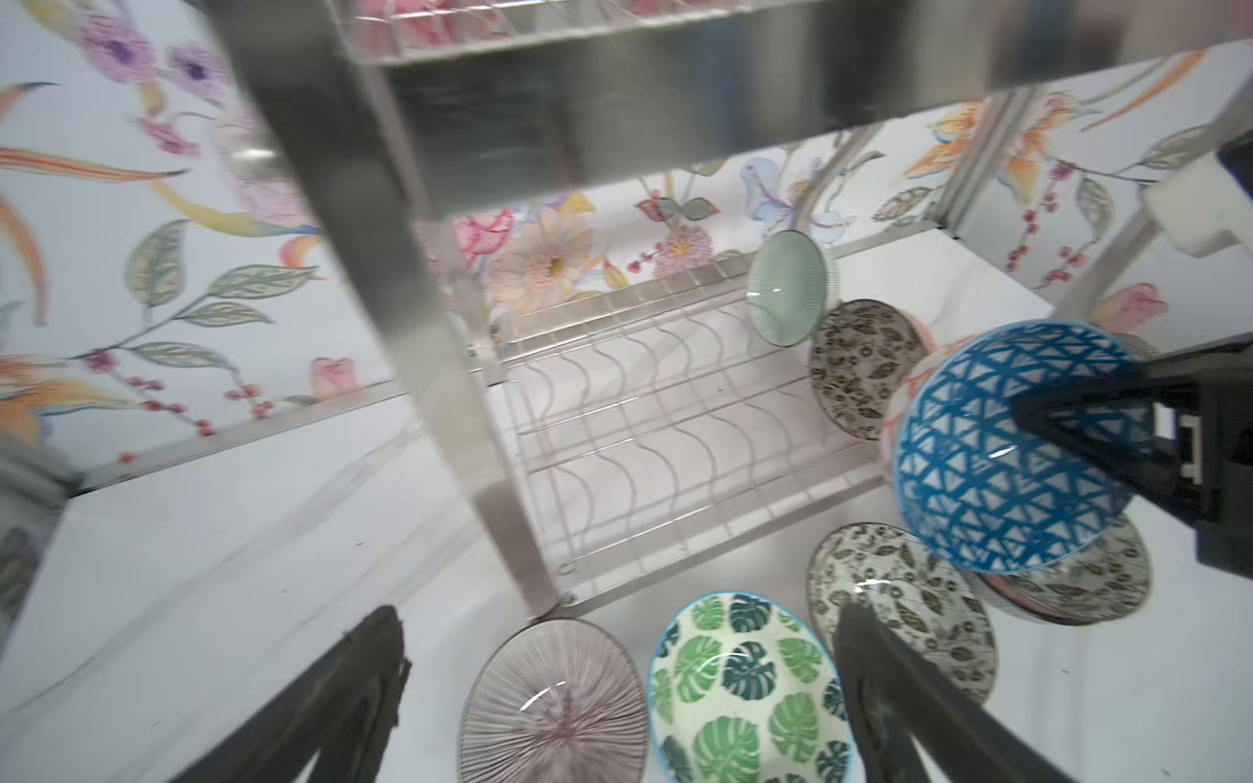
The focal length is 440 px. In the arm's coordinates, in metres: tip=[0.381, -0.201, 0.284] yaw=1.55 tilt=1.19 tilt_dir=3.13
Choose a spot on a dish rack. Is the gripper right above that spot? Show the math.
Dish rack: pixel (637, 438)
Spot straight below the gripper: (622, 743)
Gap right in the image ≈ 0.017 m
Gap up in the image ≈ 0.233 m
Image right, in the arm's axes = (cos(yaw), sin(yaw)) = (cos(1.55), sin(1.55)) = (0.021, 1.000)
Image up, in the arm's axes = (-sin(yaw), cos(yaw)) = (-1.000, 0.021)
Move = gap right × image right + gap up × image up = 0.017 × (0.021, 1.000) + 0.233 × (-1.000, 0.021) = (-0.233, 0.022) m
Target = tip + move = (0.381, -0.201) + (-0.233, 0.022) = (0.148, -0.179) m
Length of the move = √((-0.233)² + 0.022²) = 0.234 m
Lined up (within 0.02 m)? 0.234 ≥ 0.02, so no
